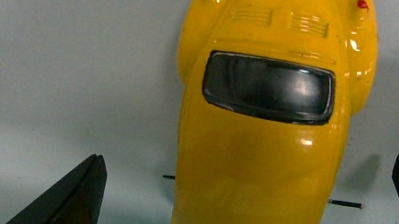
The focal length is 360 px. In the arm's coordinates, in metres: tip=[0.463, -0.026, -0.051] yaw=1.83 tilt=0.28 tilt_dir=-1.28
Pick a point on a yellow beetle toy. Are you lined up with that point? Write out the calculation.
Yellow beetle toy: pixel (269, 130)
Where the gripper would land: (242, 157)
Error right in the image ≈ 0.007 m
Error up in the image ≈ 0.024 m
Image right, in the arm's axes = (cos(yaw), sin(yaw)) = (cos(1.83), sin(1.83)) = (-0.256, 0.967)
Image up, in the arm's axes = (-sin(yaw), cos(yaw)) = (-0.967, -0.256)
Move = error right · image right + error up · image up = 0.007 · (-0.256, 0.967) + 0.024 · (-0.967, -0.256) = (-0.025, 0.001) m
Target = tip + move = (0.463, -0.026) + (-0.025, 0.001) = (0.438, -0.025) m
Distance to move = √((-0.025)² + 0.001²) = 0.025 m
Lined up (within 0.02 m)? 0.025 ≥ 0.02, so no
